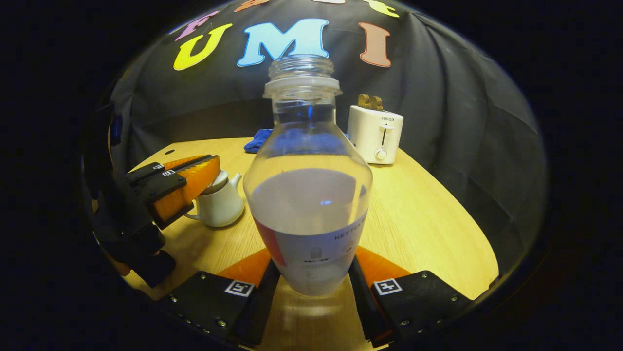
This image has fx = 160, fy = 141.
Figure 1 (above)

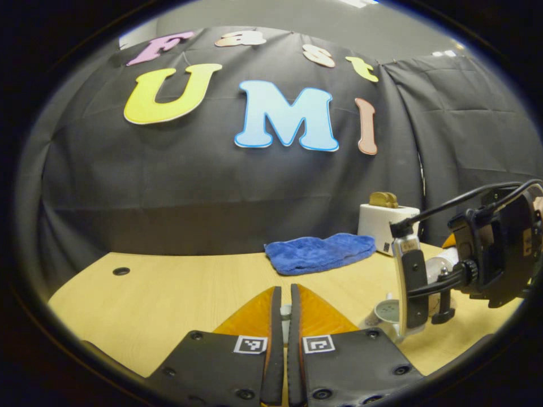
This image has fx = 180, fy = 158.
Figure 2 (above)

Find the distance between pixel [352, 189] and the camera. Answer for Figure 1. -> Around 6.4 centimeters.
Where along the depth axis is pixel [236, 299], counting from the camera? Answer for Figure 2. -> Around 32.8 centimeters.
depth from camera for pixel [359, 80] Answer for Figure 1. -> Around 44.7 centimeters.
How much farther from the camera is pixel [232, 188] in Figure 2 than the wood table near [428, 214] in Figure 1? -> 35.0 centimeters.
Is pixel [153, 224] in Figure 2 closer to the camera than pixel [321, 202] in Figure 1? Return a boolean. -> False
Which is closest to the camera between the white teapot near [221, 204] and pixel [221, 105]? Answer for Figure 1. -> The white teapot near [221, 204].
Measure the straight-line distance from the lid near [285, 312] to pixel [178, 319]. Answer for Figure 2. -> Around 27.9 centimeters.
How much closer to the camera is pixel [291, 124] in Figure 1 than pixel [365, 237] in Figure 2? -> 53.7 centimeters.
